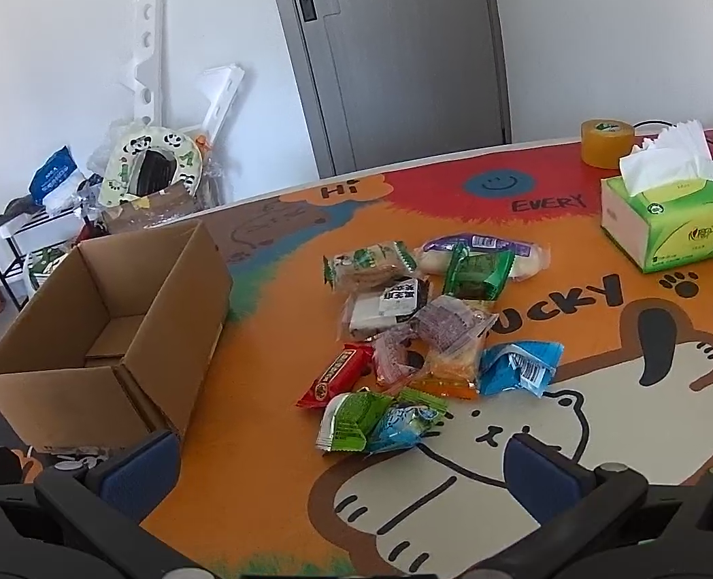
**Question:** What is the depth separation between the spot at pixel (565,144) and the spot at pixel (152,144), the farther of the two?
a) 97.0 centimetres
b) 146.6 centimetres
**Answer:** a

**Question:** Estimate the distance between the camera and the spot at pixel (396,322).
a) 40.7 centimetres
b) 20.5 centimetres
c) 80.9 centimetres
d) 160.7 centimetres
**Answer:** a

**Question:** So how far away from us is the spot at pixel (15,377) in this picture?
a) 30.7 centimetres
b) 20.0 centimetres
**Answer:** a

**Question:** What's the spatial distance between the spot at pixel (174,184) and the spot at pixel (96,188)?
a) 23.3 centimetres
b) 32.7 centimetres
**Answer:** b

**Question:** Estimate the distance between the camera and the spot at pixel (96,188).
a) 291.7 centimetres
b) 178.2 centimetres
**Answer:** b

